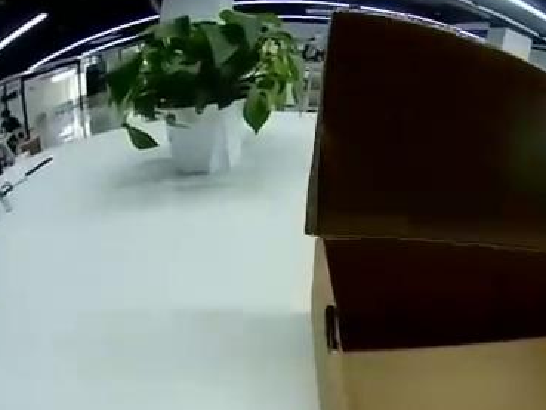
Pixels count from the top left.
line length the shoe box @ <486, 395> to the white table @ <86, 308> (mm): 383
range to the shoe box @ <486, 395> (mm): 156
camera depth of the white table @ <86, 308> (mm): 280
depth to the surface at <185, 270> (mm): 324
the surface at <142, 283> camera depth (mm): 309
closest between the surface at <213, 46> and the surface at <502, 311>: surface at <502, 311>
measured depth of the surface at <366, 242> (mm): 202
